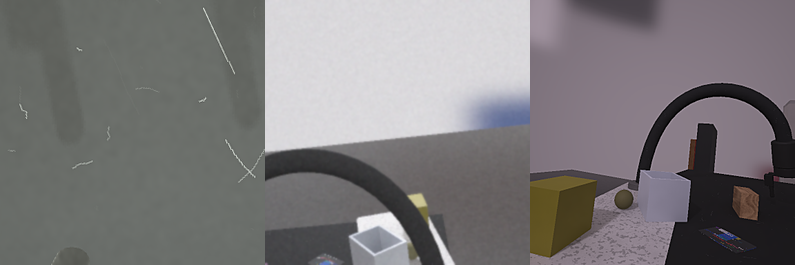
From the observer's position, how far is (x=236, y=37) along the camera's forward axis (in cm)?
17.4

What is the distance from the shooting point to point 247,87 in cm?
17.1

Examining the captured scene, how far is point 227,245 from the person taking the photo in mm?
163

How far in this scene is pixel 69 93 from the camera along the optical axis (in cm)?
17.2

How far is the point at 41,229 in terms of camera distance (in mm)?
165

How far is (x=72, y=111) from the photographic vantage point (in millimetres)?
171

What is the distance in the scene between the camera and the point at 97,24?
17.6 cm

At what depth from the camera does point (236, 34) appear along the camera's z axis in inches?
6.84
